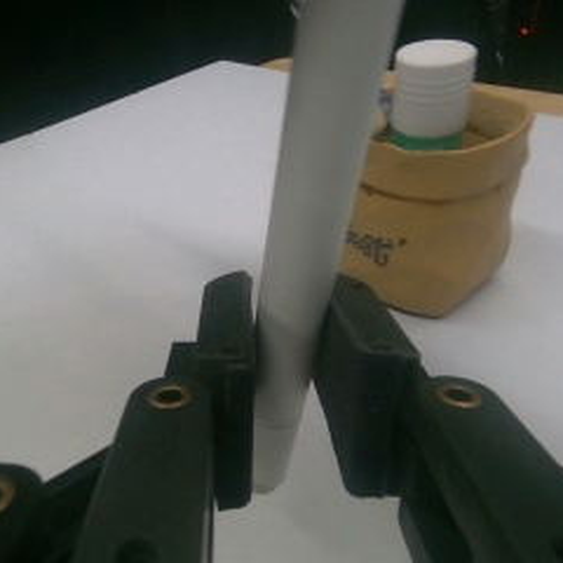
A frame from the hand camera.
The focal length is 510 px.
What length does the white-capped glue stick at (432, 87) have? (in cm) Just the number.
3.6
More than 1cm wide: is that true of the white-capped glue stick at (432, 87)?
yes
How far away does the tan paper pouch at (444, 224) sit from the point where this was shot? (in cm) Just the number.
19.1
Give me the direct distance from the tan paper pouch at (444, 224) to the white-capped glue stick at (432, 87). (in cm) Just the number.
5.0
